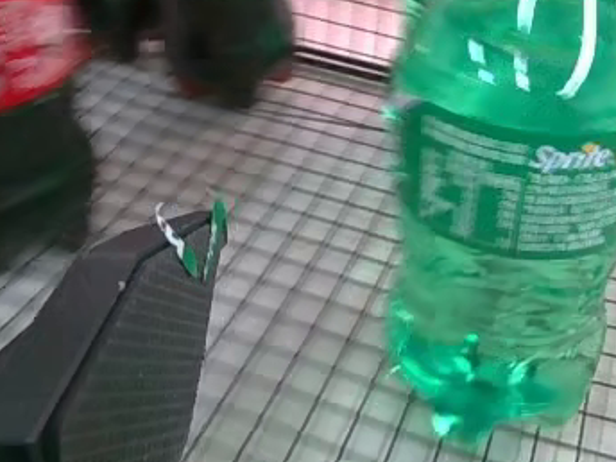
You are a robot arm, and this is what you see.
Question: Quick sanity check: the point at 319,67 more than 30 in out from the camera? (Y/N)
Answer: N

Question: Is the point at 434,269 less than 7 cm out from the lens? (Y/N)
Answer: N

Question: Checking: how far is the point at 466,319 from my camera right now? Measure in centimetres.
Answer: 17.3 cm

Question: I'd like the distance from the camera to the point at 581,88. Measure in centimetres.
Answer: 12.5 cm

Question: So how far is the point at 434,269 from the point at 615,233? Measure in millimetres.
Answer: 42 mm

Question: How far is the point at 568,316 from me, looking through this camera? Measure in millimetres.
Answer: 167 mm

